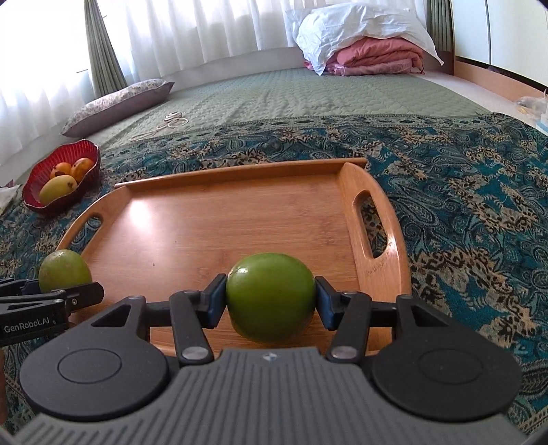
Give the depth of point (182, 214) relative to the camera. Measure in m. 0.297
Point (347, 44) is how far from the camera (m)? 0.979
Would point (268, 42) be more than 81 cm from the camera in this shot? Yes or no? yes
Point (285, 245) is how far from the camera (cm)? 23.4
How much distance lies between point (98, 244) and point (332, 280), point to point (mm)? 284
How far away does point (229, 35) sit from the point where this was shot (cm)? 126.0
